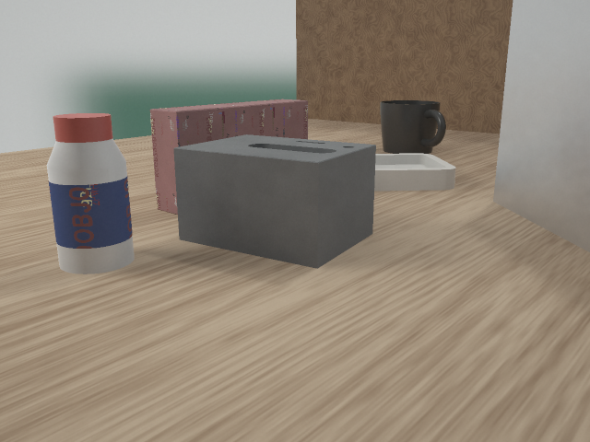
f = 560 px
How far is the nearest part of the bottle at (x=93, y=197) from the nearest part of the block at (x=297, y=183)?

1.4 in

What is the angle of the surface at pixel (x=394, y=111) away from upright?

3°

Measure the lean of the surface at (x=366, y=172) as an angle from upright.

0°

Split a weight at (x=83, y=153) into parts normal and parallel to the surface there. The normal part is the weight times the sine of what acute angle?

26°

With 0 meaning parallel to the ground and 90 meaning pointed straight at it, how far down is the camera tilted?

16°

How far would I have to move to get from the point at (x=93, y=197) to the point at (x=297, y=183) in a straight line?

4.4 in

